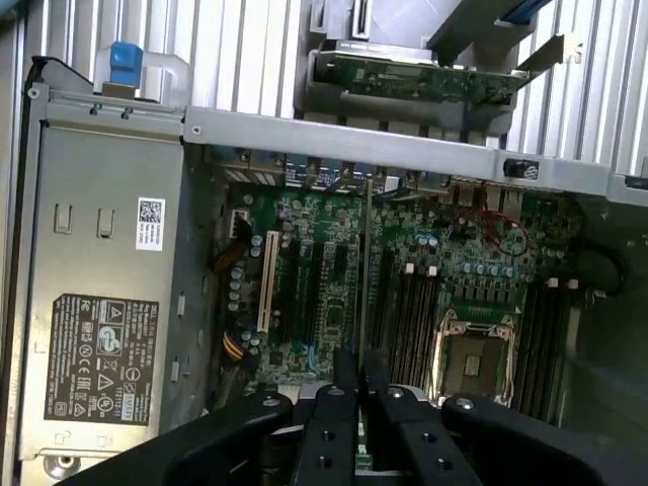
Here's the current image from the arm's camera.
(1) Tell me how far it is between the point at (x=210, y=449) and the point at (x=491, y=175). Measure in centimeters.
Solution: It comes to 18.8 centimeters.
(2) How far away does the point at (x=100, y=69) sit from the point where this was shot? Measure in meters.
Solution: It's about 0.208 meters away.
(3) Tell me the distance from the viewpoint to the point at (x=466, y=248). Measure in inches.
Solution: I'd say 14.5 inches.
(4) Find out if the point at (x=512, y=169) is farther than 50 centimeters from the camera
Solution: No.
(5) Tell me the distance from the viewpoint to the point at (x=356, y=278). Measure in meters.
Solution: 0.360 meters, roughly.
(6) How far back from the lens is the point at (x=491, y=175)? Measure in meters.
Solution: Roughly 0.209 meters from the viewpoint.
